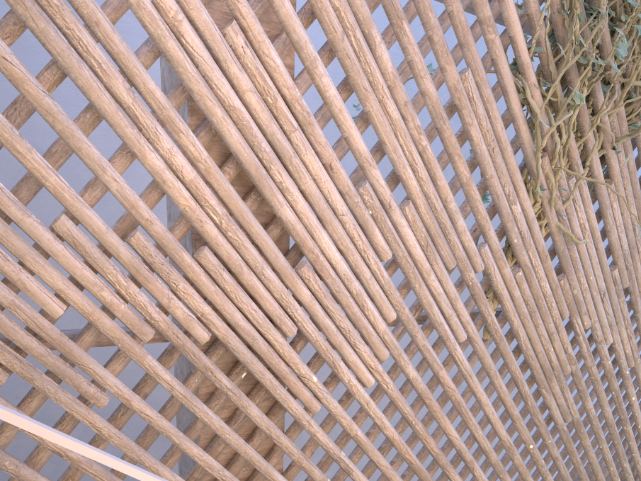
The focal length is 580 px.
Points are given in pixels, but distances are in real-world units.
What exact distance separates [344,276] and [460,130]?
0.55 m

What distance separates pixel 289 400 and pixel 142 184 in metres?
1.62

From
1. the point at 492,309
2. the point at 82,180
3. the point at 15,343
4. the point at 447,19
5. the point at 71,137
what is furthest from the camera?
the point at 82,180

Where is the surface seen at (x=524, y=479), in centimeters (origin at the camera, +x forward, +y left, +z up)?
(202, -76, -83)

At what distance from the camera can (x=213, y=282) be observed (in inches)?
49.2

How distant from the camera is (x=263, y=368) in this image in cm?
132

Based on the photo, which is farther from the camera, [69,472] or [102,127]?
[102,127]

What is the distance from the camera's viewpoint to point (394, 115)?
1.52 meters

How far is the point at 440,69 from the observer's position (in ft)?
5.33

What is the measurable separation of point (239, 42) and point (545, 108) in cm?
95

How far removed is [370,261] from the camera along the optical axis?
1500 mm

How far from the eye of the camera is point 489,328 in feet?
5.96

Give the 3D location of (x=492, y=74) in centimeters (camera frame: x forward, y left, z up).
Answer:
(367, -90, 80)

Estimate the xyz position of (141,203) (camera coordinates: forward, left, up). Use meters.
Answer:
(1.16, 0.33, 0.06)

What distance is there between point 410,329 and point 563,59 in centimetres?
81

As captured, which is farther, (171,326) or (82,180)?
(82,180)

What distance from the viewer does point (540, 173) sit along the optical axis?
1820 millimetres

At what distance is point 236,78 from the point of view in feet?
4.20

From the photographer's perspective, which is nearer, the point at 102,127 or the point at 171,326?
the point at 171,326

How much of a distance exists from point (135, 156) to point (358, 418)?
854mm

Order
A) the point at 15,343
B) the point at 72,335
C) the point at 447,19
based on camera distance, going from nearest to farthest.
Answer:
the point at 15,343 → the point at 72,335 → the point at 447,19

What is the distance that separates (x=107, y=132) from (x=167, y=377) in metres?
1.70

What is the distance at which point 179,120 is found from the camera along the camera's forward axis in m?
1.21
